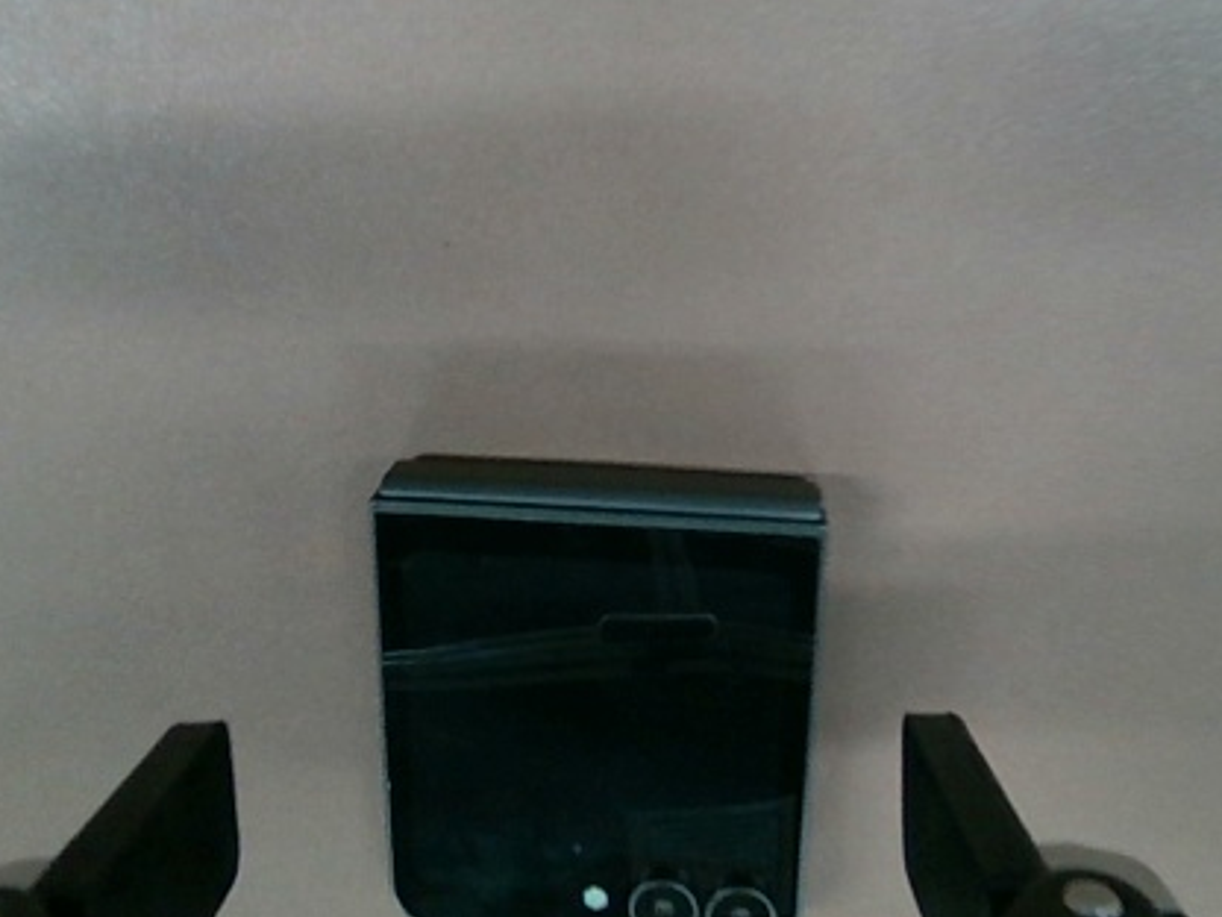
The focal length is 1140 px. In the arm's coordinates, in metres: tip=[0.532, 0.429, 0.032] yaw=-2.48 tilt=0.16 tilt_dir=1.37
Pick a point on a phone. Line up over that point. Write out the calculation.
Phone: at (594, 706)
Going straight down, the gripper lands at: (587, 680)
Offset right in the image ~ 0.001 m
Offset up in the image ~ -0.004 m
Image right, in the arm's axes = (cos(yaw), sin(yaw)) = (cos(-2.48), sin(-2.48)) = (-0.789, -0.614)
Image up, in the arm's axes = (-sin(yaw), cos(yaw)) = (0.614, -0.789)
Move = offset right * image right + offset up * image up = 0.001 * (-0.789, -0.614) + (-0.004) * (0.614, -0.789) = (-0.003, 0.003) m
New position = tip + move = (0.532, 0.429) + (-0.003, 0.003) = (0.529, 0.432) m
Distance to move = sqrt((-0.003)**2 + 0.003**2) = 0.004 m
Lined up to begin with (within 0.02 m)? 0.004 < 0.02, so yes
